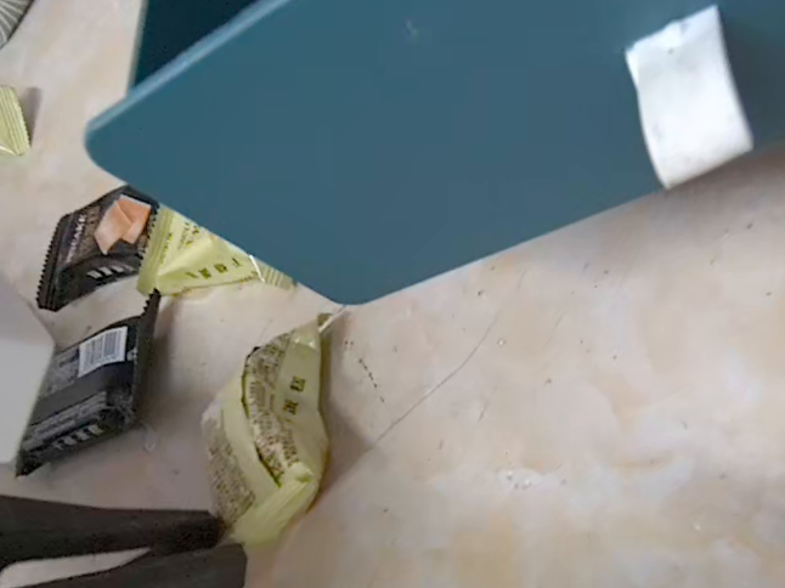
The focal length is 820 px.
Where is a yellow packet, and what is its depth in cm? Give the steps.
Position in the image: (266, 430)
Edge pixels: (202, 429), (326, 431)
Span in the image = sqrt((326 - 202)^2 + (431 - 429)^2) = 124 px
True span ≈ 4.3 cm
Distance from the camera = focal length * true span / span in the image = 820 * 4.3 / 124 = 28.4 cm
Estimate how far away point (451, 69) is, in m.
0.13
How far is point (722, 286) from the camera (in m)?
0.23
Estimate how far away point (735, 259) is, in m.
0.23
